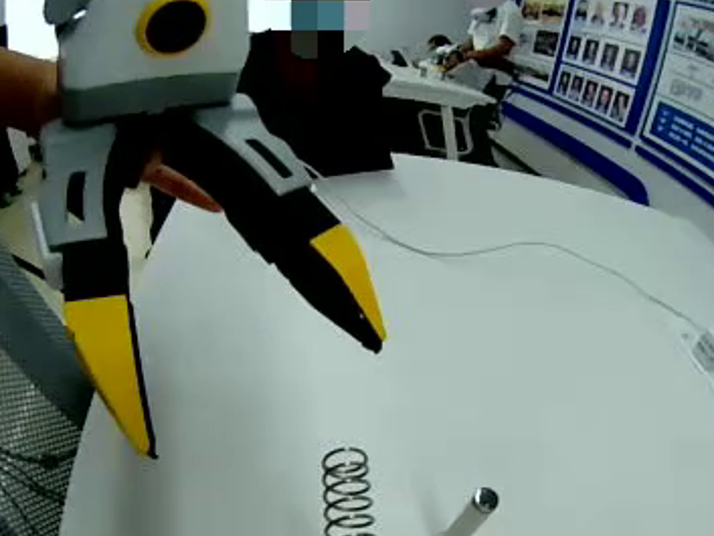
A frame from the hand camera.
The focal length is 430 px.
How far away does point (168, 249) sit from the point where this was shot? (in cm) A rough figure will do.
=> 40 cm.
Okay, point (478, 468) versus the short metal pin near (466, 520): which one's closer to the camera?
=> The short metal pin near (466, 520).
From where this photo was taken, how far away is point (623, 282)? (in cm) A rough figure will do.
=> 48 cm.
Give the 3D distance separating the short metal pin near (466, 520) and point (100, 63). (in cm) A rough figure will do.
=> 24 cm.
Point (27, 172) — depth? (in cm) A rough figure will do.
=> 277 cm.
Depth estimate for point (100, 63), please. (in cm) A rough figure will do.
=> 12 cm.
Tell me the distance from the viewpoint to point (478, 255). (in cm) A rough figure will do.
=> 46 cm.
depth of point (144, 172)
(in cm) A rough figure will do.
=> 20 cm.
